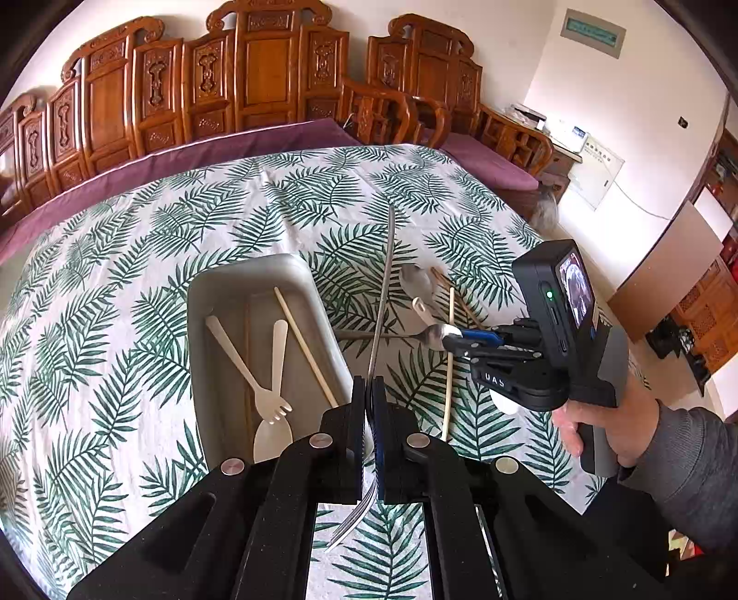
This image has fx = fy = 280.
**What's the range from the camera to the grey tray @ 258,276? No need to be exact.**
Around 277 millimeters

**how far between the cream plastic spoon @ 276,406 and the pale chopstick @ 304,345
No need to be exact.**
Around 65 millimeters

**From the viewpoint of this shot, is point 452,172 under 1500 millimeters away?**
Yes

**ok so the pale chopstick @ 304,345 and point 504,132, which one is further away from the camera in this shot**
Point 504,132

**The cream plastic spoon @ 276,406 — depth? No need to be exact.**
Around 229 millimeters

**For this image, is point 443,493 less than 45 millimeters away from the camera?**
No

**What is the true 3D distance from point 504,132 to point 479,237? No need to be exact.**
Around 1169 millimeters

